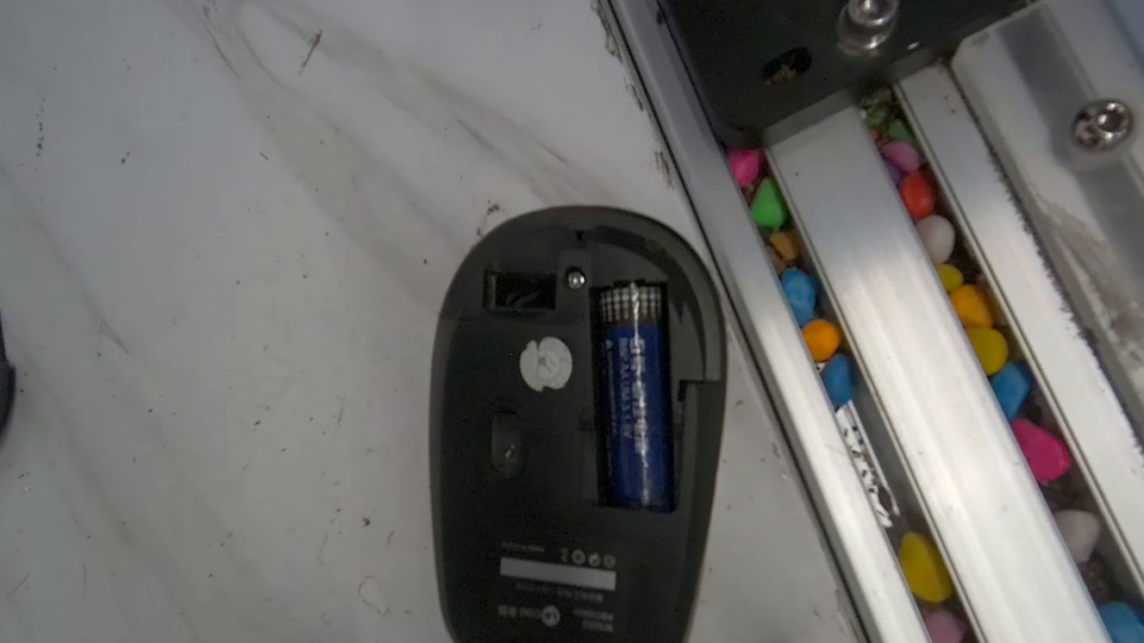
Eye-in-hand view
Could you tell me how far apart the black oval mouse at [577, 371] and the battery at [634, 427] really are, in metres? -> 0.015
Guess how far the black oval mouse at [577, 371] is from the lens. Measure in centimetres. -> 11.3
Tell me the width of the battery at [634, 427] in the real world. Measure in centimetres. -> 1.2
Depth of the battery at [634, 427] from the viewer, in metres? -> 0.111
